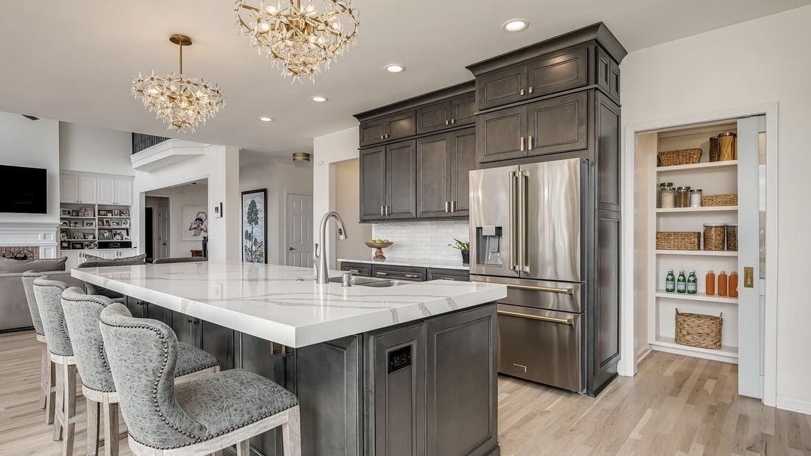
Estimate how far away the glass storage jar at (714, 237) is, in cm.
394.1
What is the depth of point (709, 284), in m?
4.02
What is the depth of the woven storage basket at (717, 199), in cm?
388.3
